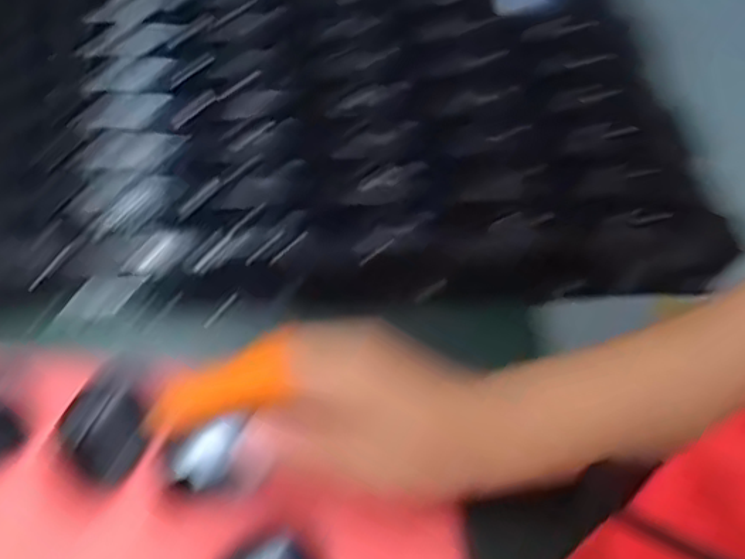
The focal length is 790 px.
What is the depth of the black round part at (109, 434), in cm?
35.4
